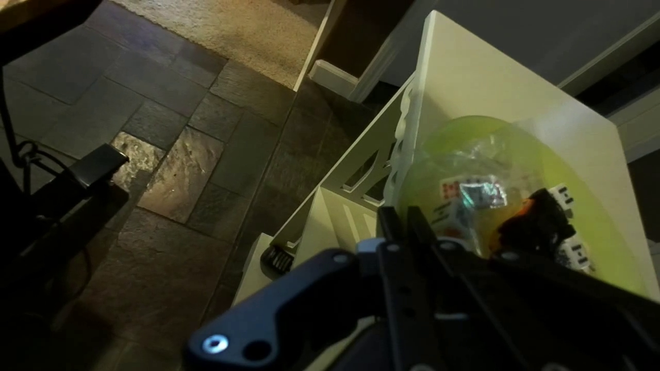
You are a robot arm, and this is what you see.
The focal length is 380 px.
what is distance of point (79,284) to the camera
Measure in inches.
38.4 in
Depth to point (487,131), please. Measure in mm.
210 mm
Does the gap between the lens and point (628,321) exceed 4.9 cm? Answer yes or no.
yes
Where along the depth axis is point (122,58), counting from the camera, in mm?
1328 mm
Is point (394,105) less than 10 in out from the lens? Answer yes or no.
no
